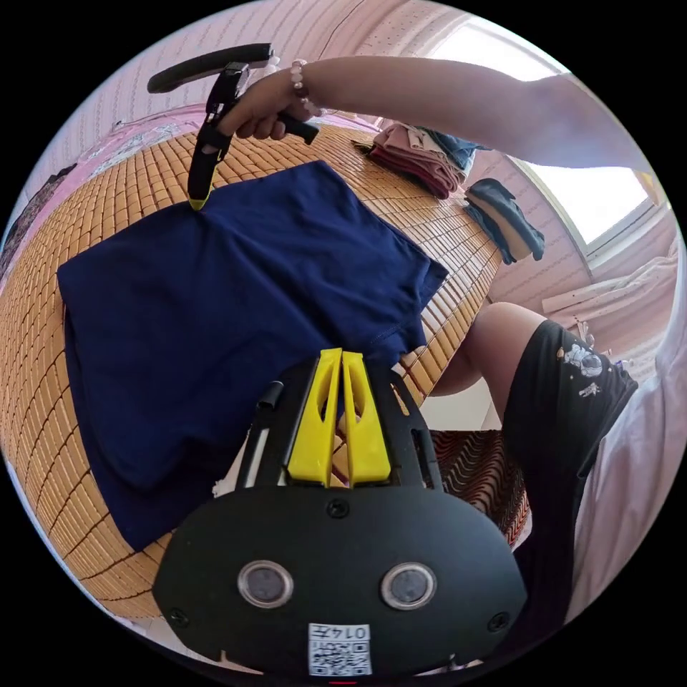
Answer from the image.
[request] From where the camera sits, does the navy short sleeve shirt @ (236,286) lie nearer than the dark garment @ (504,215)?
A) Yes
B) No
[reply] A
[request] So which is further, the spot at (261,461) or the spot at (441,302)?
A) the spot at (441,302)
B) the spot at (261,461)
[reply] A
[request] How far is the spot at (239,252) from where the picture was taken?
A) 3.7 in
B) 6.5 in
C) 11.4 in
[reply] B
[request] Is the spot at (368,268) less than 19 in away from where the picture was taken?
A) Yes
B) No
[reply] A
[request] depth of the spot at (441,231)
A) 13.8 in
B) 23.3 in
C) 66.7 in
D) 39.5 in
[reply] A
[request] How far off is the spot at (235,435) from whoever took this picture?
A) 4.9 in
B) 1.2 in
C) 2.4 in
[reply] A
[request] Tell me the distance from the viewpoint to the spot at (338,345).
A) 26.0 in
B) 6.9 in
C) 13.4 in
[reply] B
